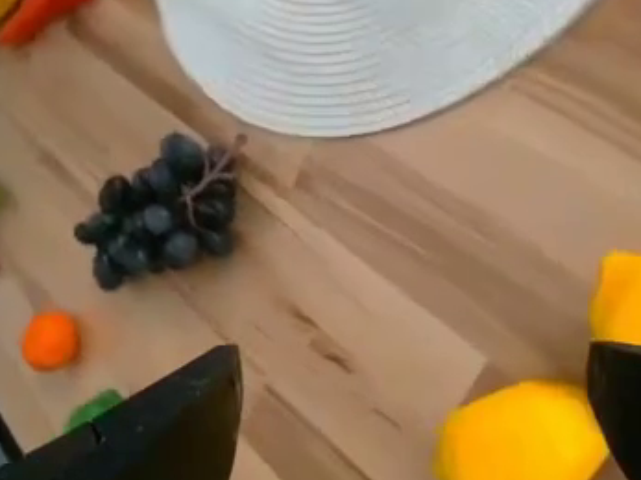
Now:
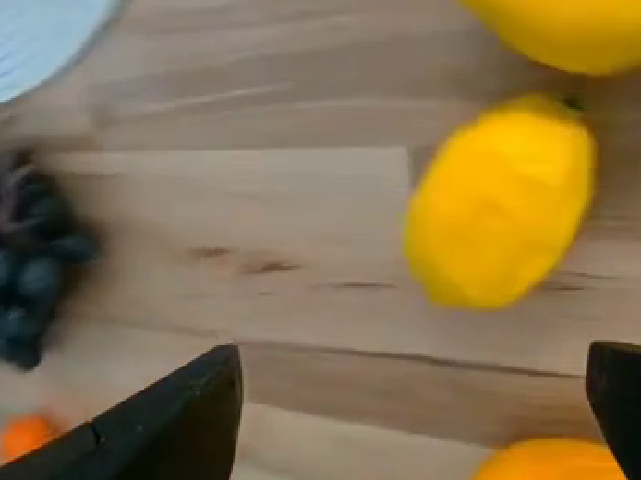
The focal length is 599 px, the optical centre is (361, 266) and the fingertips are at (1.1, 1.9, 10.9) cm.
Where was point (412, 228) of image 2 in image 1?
[455, 421]
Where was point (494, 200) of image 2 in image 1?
[521, 442]
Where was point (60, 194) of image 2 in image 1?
[232, 203]
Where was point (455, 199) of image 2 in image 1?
[496, 424]
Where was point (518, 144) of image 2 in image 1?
[560, 421]
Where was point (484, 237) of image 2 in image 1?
[497, 461]
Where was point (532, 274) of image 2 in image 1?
out of view
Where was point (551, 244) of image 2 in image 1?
out of view
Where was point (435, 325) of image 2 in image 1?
out of view
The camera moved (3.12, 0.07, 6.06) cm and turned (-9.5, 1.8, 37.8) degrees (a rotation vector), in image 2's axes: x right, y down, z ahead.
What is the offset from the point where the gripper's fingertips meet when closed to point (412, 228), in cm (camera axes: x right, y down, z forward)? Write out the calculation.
Same point in image 1: (455, 421)
Lens distortion: small
Without the rotation = (455, 421) rotated by (9.5, -1.8, -37.8) degrees = (478, 244)
Shift in x = 478 - 412 = 66 px
Pixels from centre = 478 - 361 = 117 px
Depth = (focal length × move right - pixels from centre × move ahead) / shift = (599 × 3.12 - 117 × 6.06) / 66 = (1868.88 - 709.02) / 66 = 1159.86 / 66 = 17.6 cm
Right of the camera = (x - centre x) × depth / focal length = (412 - 361) × 17.6 / 599 = 1.5 cm
Down from the camera = (y - centre y) × depth / focal length = (228 - 266) × 17.6 / 599 = -1.1 cm
Offset = (right, down, depth) - fingertips = (1.5, -1.1, 17.6) - (1.1, 1.9, 10.9) = (0.4, -3.0, 6.7) cm
Between the fingers? no
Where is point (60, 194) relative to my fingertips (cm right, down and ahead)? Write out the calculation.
Same point in image 1: (232, 203)
Lens distortion: small
Without the rotation = (232, 203) rotated by (9.5, -1.8, -37.8) degrees = (167, 209)
Shift in x = 167 - 60 = 107 px
Pixels from centre = 167 - 361 = -194 px
Depth = (focal length × move right - pixels from centre × move ahead) / shift = (599 × 3.12 - (-194) × 6.06) / 107 = (1868.88 - (-1175.64)) / 107 = 3044.52 / 107 = 28.5 cm
Right of the camera ≈ -14.5 cm
Down from the camera ≈ -3.5 cm
Offset = (right, down, depth) - fingertips = (-14.5, -3.5, 28.5) - (1.1, 1.9, 10.9) = (-15.6, -5.4, 17.6) cm
Between the fingers? no
